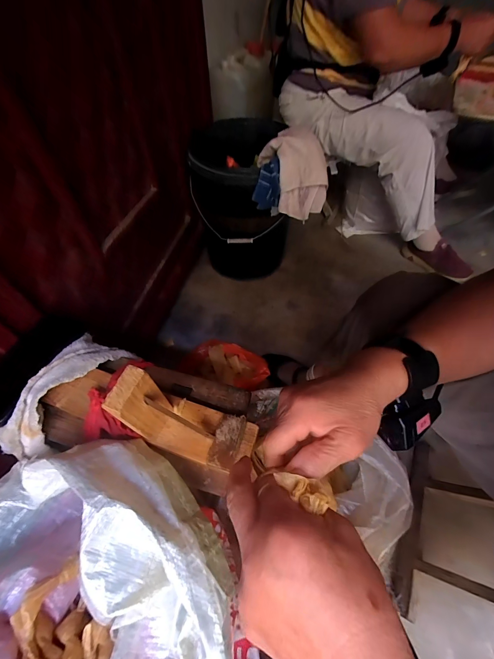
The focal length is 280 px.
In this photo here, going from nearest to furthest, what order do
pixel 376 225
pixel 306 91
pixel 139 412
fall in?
pixel 139 412
pixel 306 91
pixel 376 225

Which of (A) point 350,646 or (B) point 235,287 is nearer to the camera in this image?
(A) point 350,646

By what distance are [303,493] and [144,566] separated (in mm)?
172

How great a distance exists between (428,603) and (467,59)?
4.177ft

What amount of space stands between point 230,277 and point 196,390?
2.219 feet

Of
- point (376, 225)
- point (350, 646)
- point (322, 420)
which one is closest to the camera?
point (350, 646)

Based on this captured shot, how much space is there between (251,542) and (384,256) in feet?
3.622

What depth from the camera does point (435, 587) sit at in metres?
0.498

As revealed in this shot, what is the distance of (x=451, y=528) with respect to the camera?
55.0 centimetres

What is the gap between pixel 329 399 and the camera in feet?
0.717

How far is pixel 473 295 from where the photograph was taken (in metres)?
0.286

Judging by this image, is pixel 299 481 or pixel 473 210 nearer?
pixel 299 481

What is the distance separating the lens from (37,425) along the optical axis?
0.321m

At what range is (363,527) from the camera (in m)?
0.494

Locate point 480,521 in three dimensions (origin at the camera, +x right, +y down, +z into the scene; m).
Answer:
(0.450, 0.370, 0.539)

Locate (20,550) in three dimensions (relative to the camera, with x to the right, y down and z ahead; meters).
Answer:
(-0.260, 0.254, 0.323)

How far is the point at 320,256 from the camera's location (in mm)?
1033

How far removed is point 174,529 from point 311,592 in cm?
14.6

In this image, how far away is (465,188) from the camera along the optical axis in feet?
3.943

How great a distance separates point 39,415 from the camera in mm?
325

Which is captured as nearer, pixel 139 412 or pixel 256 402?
pixel 139 412

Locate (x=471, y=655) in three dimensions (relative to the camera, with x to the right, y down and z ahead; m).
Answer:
(0.370, 0.536, 0.461)

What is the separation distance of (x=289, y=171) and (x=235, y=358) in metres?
0.469
